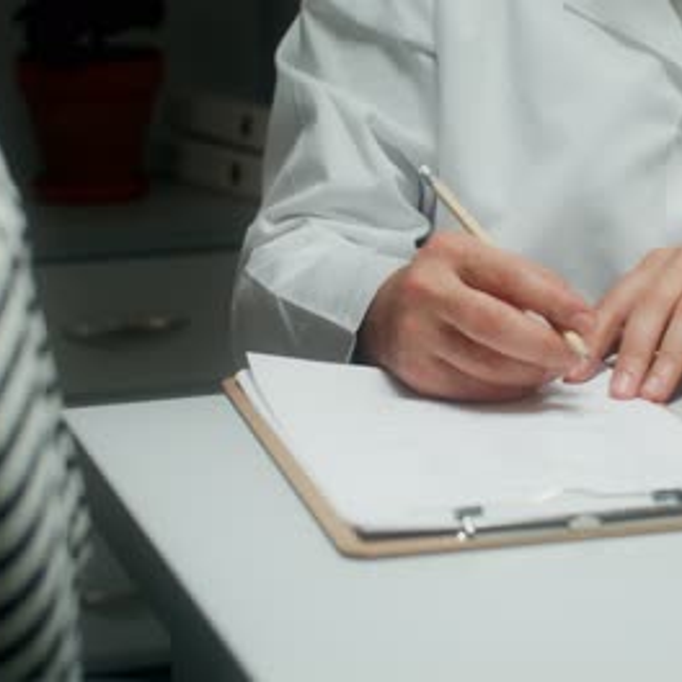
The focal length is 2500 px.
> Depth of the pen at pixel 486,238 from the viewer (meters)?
about 1.39 m
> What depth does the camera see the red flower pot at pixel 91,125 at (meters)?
about 2.52 m
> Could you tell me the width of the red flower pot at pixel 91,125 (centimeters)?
about 15 cm
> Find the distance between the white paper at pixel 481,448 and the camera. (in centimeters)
about 125 cm
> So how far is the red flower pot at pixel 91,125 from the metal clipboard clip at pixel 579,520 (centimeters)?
about 145 cm
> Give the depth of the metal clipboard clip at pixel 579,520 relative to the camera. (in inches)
about 46 in
